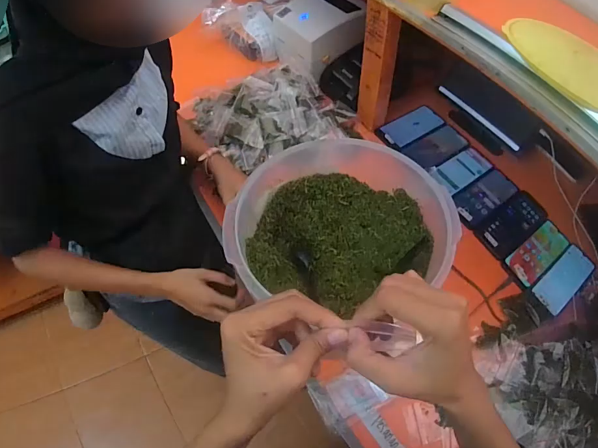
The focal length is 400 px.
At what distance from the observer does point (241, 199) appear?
1.506ft

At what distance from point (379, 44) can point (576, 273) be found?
572 millimetres

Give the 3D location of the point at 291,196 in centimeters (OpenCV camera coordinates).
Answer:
(-1.0, -3.8, 54.0)

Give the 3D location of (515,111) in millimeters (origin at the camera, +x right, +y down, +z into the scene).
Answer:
(510, -244, 810)

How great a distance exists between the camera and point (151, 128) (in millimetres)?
527

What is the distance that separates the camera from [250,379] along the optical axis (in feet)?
0.895

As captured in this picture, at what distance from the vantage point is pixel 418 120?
0.857m

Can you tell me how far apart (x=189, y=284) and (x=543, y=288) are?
1.965ft

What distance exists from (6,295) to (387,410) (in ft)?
5.269

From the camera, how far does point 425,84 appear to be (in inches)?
34.17

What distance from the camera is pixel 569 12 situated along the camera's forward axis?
3.984 ft

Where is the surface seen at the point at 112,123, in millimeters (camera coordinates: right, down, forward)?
(-242, -126, 467)

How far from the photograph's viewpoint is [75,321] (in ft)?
2.492

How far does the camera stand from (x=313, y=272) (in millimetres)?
491

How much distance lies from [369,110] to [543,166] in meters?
0.419

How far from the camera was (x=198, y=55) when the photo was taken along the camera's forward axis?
1385 mm
